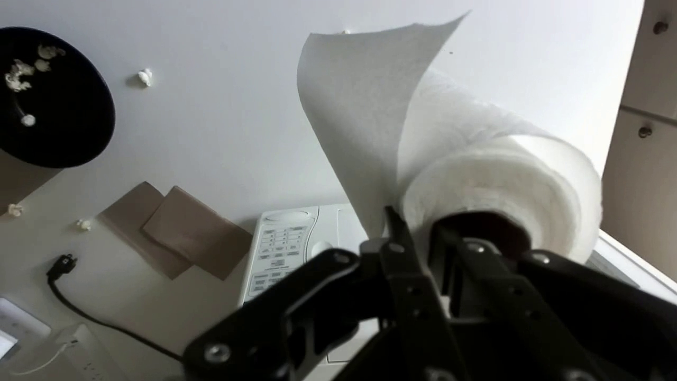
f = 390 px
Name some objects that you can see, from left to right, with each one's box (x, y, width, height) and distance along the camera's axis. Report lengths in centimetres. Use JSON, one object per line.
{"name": "black bowl", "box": [0, 27, 115, 141], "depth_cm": 56.0}
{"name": "brown paper napkin", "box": [0, 150, 61, 65], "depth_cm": 59.6}
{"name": "white power strip", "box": [0, 298, 51, 70], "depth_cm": 69.8}
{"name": "black power plug", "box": [47, 254, 31, 27], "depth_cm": 64.8}
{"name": "white power strip", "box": [54, 324, 73, 57], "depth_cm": 71.3}
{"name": "brown paper napkin", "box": [99, 182, 93, 97], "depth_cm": 63.1}
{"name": "brown paper napkin", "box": [143, 186, 109, 94], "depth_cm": 63.9}

